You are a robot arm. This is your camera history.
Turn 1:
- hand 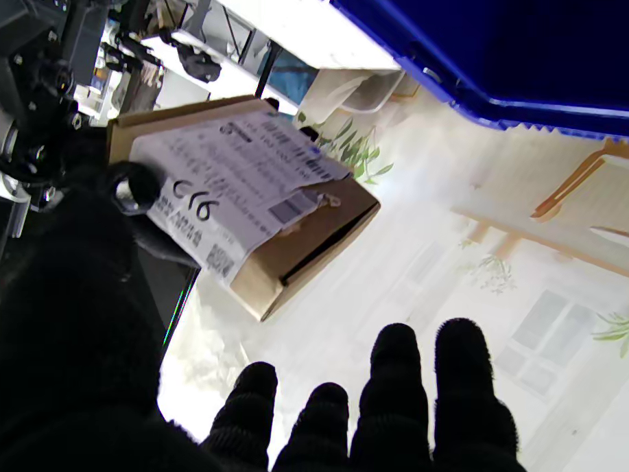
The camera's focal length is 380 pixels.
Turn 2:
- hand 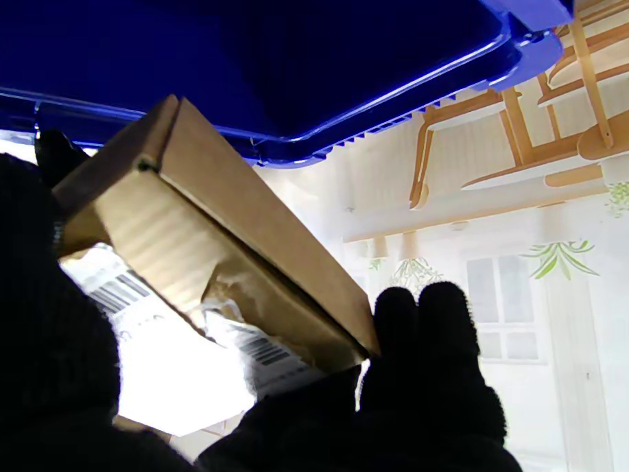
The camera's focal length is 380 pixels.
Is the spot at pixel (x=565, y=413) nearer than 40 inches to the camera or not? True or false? true
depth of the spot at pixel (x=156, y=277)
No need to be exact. about 4 inches
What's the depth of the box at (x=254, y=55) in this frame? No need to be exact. about 11 inches
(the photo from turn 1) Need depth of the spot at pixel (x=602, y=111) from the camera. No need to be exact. about 10 inches
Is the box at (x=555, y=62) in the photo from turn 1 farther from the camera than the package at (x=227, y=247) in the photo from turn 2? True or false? true
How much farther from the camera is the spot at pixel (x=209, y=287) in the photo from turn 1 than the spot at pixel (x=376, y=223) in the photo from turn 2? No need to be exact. 14 inches
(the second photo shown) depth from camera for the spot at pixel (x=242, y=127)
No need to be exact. about 10 inches
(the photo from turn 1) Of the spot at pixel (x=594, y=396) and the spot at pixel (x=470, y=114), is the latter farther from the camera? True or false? false
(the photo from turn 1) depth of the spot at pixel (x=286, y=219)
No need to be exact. about 7 inches
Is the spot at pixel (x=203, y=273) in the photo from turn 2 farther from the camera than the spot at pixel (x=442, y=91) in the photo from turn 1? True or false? false
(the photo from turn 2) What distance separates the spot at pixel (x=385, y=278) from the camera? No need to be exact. about 26 inches
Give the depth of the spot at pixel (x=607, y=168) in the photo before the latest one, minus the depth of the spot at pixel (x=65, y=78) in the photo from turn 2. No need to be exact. 18 inches
